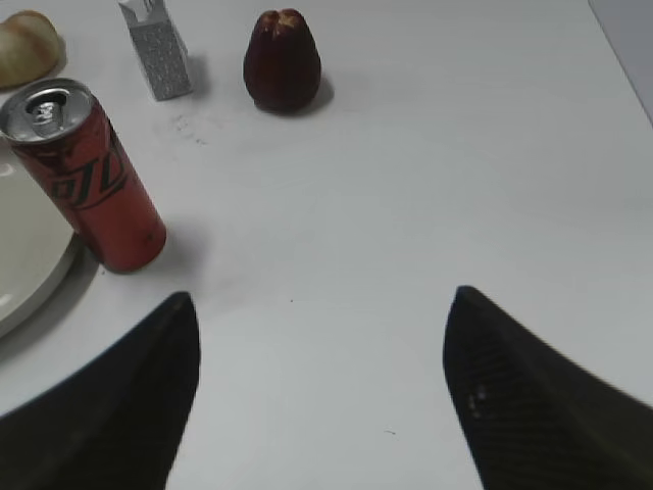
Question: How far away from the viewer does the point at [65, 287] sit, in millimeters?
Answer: 389 mm

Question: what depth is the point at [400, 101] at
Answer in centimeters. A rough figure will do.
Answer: 49 cm

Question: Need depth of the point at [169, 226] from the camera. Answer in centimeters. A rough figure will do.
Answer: 42 cm

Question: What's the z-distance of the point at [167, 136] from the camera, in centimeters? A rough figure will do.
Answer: 48 cm

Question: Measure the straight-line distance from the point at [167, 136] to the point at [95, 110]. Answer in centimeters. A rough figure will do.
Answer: 18 cm

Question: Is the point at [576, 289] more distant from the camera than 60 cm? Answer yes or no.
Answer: No

